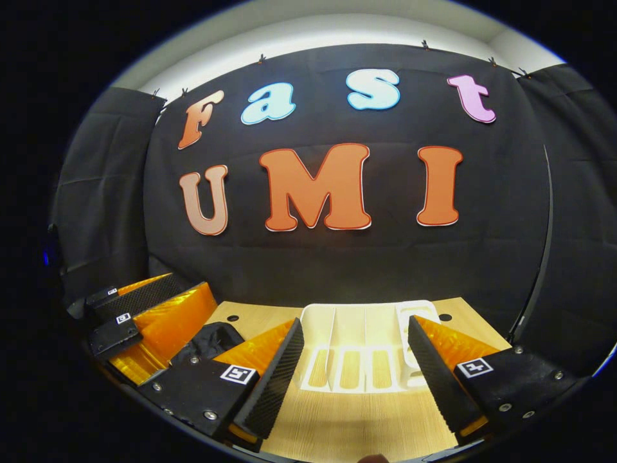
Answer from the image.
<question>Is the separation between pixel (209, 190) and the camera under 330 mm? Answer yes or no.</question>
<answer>No.</answer>
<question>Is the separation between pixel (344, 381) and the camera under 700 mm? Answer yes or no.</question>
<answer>Yes.</answer>
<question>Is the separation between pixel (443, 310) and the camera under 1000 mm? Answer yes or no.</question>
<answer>Yes.</answer>
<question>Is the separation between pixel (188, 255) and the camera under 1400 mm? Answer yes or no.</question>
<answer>Yes.</answer>
